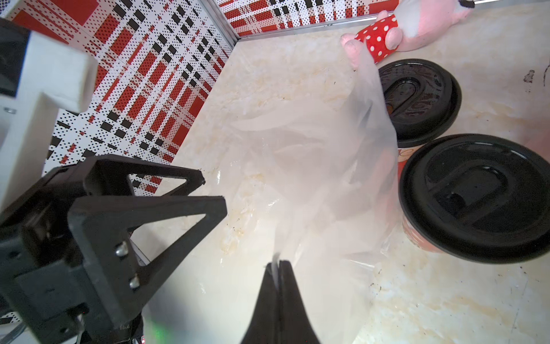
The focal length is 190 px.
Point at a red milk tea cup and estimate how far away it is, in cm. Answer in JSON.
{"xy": [476, 196], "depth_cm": 12.6}
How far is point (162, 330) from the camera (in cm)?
39.7
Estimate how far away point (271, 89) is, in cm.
53.2
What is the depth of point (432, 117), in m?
0.16
